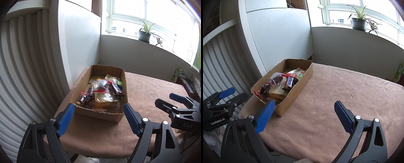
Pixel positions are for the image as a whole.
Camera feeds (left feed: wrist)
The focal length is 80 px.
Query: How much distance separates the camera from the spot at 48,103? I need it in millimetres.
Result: 360mm
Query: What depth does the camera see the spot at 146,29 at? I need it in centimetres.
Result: 56.3cm
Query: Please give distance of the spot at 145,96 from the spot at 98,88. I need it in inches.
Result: 9.2in
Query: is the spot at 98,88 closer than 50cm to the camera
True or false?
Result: true
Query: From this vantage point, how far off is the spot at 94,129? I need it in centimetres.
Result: 20.3cm
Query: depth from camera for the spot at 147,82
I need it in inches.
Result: 15.4in
